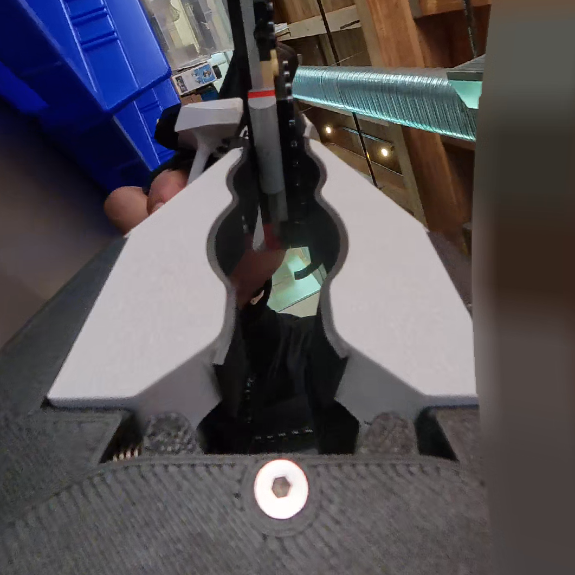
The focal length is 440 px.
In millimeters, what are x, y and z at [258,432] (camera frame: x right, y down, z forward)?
(-26, 124, 433)

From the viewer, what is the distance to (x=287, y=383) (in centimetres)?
45.8

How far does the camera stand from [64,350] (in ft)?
0.241

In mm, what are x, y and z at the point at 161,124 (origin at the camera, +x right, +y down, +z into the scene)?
(-67, -87, 217)

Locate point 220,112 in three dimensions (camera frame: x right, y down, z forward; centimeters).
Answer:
(-2.6, -6.9, 16.1)

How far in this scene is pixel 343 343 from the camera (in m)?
0.075

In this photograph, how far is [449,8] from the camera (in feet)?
9.947

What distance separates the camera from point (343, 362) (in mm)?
74

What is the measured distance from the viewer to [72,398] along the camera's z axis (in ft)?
0.224

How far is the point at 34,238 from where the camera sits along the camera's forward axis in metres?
0.231

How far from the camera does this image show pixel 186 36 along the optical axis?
1432 millimetres

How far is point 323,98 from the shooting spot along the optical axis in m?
4.613

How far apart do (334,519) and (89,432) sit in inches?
1.35

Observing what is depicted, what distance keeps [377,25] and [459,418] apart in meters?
4.201
